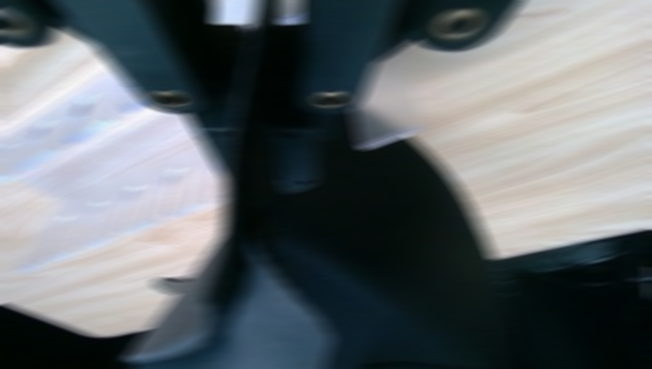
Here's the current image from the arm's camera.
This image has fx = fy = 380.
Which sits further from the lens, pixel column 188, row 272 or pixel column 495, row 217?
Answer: Farther: pixel column 188, row 272
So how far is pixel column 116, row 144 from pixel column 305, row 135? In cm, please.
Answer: 22.5 centimetres or so.
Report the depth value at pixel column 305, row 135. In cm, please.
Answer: It's 8.4 centimetres away.
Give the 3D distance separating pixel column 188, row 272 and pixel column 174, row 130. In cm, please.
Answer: Looks like 21.0 centimetres.
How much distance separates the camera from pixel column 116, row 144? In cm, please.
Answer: 25.8 centimetres or so.
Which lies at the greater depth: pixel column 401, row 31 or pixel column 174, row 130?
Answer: That would be pixel column 174, row 130.
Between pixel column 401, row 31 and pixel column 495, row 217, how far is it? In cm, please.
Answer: They're about 28.3 centimetres apart.
